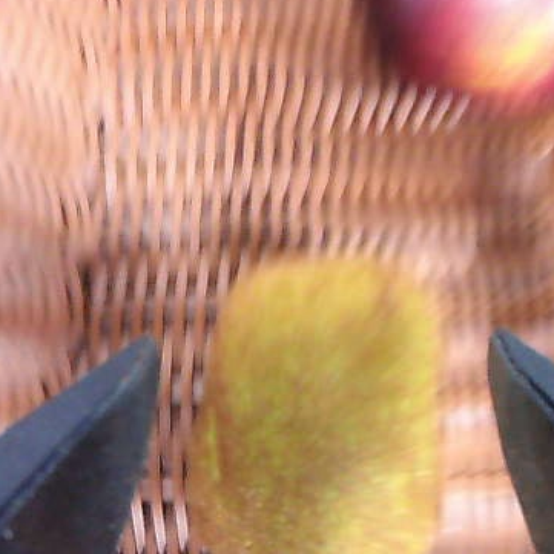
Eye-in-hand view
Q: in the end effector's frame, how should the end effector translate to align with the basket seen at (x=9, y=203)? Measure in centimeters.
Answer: left: 7.4 cm / up: 1.0 cm
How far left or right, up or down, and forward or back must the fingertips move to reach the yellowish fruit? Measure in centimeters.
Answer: left: 0.3 cm / down: 1.9 cm / forward: 1.0 cm
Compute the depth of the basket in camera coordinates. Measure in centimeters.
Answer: 16.2 cm
